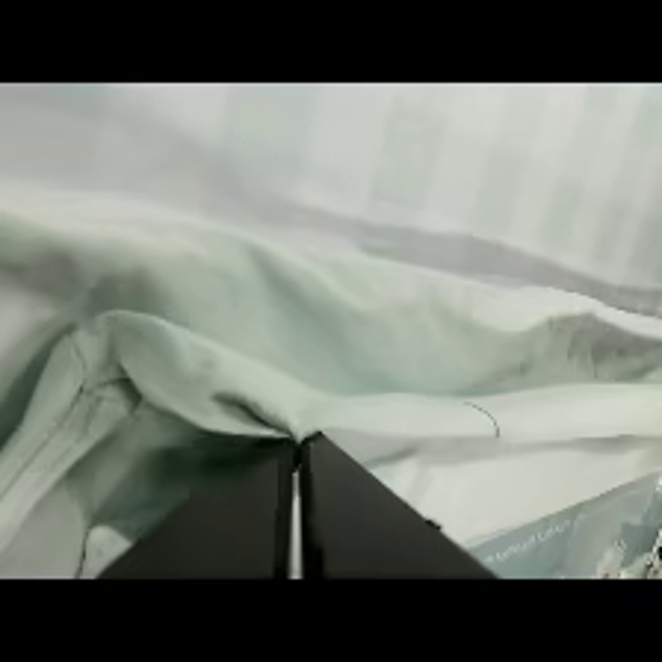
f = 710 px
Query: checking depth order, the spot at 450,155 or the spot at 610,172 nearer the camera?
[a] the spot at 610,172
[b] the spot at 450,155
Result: b
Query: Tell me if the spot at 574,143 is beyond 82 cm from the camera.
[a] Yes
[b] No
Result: b
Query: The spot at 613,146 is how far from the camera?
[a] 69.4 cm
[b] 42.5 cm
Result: b
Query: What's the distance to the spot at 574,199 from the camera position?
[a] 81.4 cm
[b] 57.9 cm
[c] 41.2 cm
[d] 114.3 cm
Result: c
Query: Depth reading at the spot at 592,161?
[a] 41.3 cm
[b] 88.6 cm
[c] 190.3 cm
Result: a
